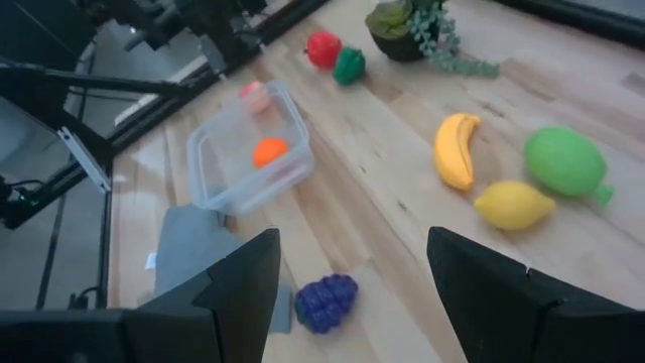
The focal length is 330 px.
Is the pixel column number of the grey cloth seen at 198,241 lower than that of the image's centre column?
(A) no
(B) yes
B
If I put my fingers on the left side of the orange fruit seen at 272,147, from the camera's view, are they between the orange fruit seen at 272,147 and the yellow fruit seen at 511,205?
(A) no
(B) yes
A
If you widened the canvas to add room next to the banana seen at 454,162 on the side away from the orange fruit seen at 272,147, which edge would you extend, right or left?
(A) left
(B) right
B
Would pushing the yellow fruit seen at 511,205 toward the gripper mean moving it leftward in the camera's view?
(A) yes
(B) no
A
In a top-to-bottom list of what's in the photo, would the orange fruit seen at 272,147 be placed ahead of the yellow fruit seen at 511,205?
(A) no
(B) yes
B
